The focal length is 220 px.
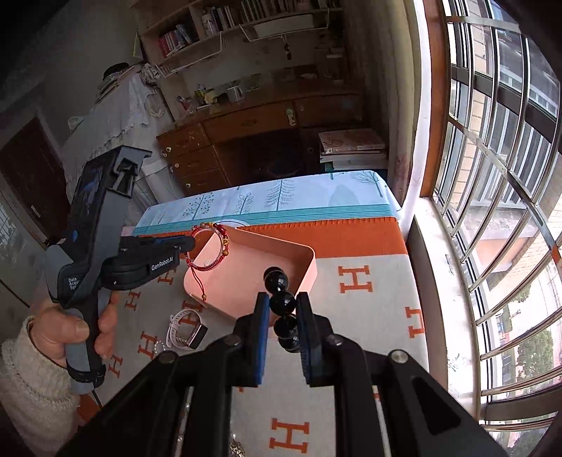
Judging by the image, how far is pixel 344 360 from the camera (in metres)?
0.07

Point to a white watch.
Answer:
(186,330)

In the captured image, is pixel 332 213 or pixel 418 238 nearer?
pixel 332 213

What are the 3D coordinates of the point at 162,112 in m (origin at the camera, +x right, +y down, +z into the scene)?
(-0.812, -0.883, 1.101)

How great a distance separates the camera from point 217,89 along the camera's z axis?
1.22 metres

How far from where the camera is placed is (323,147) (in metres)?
0.75

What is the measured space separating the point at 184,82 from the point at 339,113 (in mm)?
1187

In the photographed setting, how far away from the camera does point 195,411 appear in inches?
1.70

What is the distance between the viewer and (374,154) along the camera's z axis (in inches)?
28.33

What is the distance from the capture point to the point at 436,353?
487mm

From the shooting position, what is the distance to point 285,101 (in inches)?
33.10

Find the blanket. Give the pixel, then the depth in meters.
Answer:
(369, 334), 0.237 meters

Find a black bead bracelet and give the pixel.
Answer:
(283, 299)

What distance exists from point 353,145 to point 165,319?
79.1 cm

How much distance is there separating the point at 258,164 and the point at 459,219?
1250 mm

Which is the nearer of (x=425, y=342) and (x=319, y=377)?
(x=319, y=377)

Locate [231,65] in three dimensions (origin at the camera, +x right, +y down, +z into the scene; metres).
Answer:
(-0.350, -1.216, 1.081)

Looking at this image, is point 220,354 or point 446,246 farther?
point 446,246

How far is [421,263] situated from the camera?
704mm

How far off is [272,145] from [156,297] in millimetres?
1214
